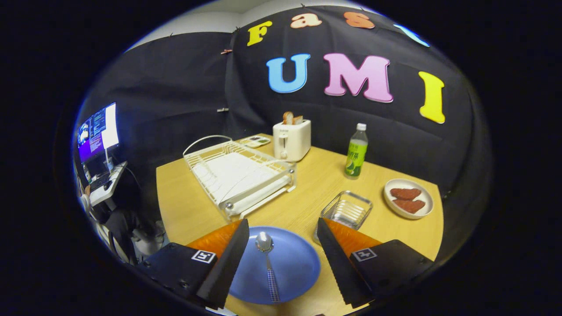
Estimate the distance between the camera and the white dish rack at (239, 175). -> 0.496 metres
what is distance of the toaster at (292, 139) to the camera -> 0.533 metres
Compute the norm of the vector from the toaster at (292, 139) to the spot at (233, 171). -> 0.261 metres
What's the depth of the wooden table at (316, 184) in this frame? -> 0.451 metres
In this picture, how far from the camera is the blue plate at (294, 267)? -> 0.192 metres
